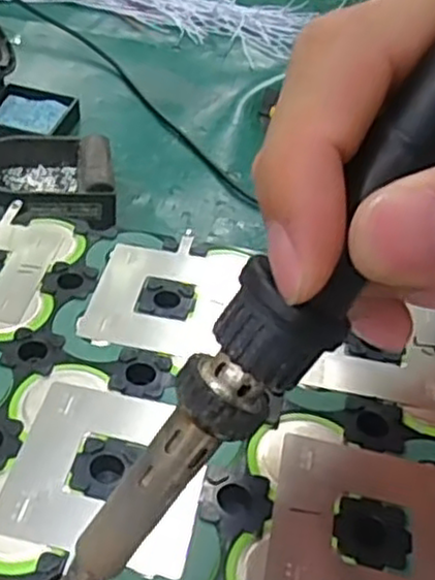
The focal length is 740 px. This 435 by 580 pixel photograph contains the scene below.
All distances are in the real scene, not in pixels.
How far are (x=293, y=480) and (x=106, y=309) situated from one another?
0.08m

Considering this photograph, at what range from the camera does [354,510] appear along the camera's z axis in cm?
19.7

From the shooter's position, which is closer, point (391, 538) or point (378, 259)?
point (378, 259)

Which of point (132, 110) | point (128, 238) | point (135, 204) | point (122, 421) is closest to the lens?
point (122, 421)

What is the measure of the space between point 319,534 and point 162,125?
48.6 centimetres

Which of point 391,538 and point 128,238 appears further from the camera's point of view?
point 128,238

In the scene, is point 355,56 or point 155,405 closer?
point 355,56

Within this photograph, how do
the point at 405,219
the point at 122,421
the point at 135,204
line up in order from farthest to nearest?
the point at 135,204, the point at 122,421, the point at 405,219

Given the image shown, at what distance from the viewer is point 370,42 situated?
125 millimetres

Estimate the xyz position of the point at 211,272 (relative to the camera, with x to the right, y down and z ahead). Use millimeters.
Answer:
(-2, -6, 260)

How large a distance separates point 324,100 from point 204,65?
63.4 centimetres

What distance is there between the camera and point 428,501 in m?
0.20

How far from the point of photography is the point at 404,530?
0.637 feet

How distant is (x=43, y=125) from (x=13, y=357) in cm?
38.5

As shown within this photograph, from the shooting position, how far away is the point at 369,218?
122 millimetres

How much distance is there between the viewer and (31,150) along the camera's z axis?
543 mm

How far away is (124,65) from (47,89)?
0.311 feet

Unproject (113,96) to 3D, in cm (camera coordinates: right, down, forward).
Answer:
(-9.5, -17.6, 65.3)

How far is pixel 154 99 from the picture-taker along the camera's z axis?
65.5 cm

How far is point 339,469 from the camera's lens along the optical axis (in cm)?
20.6

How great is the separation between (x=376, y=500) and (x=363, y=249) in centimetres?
9.9

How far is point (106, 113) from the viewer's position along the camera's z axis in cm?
63.2

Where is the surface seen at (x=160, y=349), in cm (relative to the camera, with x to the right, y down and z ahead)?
(-1.8, 1.8, 23.2)
